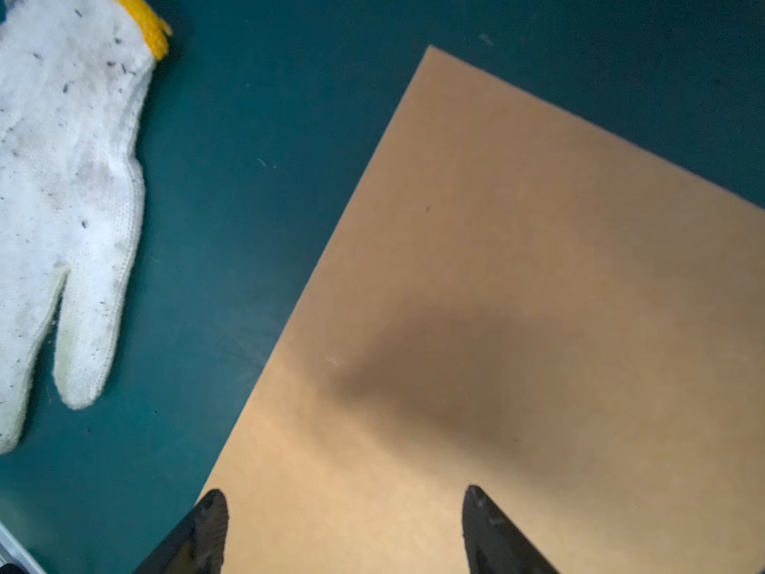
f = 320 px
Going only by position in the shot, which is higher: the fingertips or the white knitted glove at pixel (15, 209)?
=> The white knitted glove at pixel (15, 209)
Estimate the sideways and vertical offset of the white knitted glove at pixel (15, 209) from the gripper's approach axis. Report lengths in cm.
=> Left: 16 cm, up: 6 cm
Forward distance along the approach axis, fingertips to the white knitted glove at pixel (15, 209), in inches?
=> 4 in
